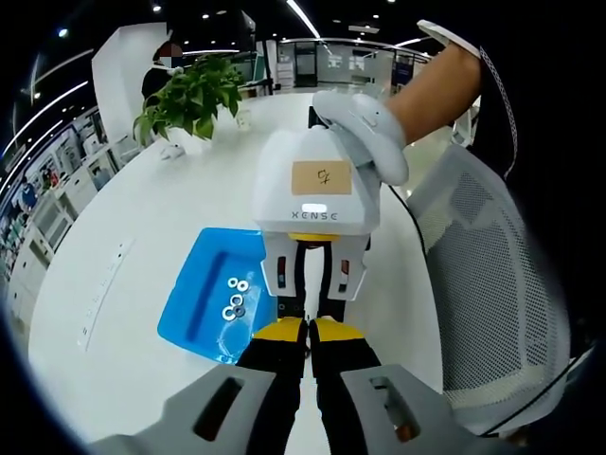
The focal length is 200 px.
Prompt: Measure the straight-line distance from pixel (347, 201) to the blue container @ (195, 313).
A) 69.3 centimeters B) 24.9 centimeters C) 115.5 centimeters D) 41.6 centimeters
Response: B

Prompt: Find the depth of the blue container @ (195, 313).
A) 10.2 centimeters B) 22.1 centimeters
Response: B

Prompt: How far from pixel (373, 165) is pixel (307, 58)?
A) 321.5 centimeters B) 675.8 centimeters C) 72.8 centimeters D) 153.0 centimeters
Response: B

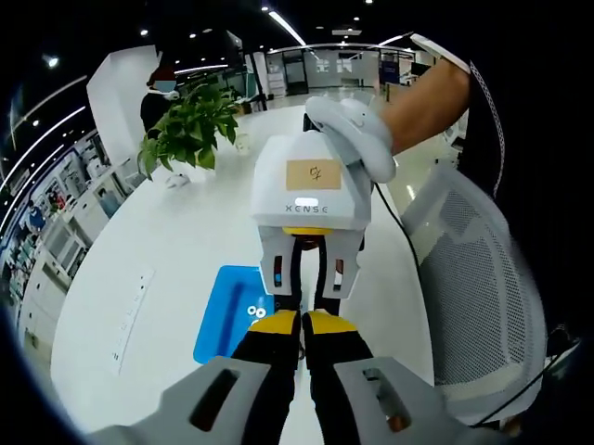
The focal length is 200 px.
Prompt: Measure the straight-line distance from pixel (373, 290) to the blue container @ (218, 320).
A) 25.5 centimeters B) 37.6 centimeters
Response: A

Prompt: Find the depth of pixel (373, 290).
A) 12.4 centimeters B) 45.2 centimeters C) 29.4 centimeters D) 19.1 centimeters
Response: C

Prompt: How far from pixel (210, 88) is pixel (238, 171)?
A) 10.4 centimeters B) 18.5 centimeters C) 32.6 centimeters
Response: C

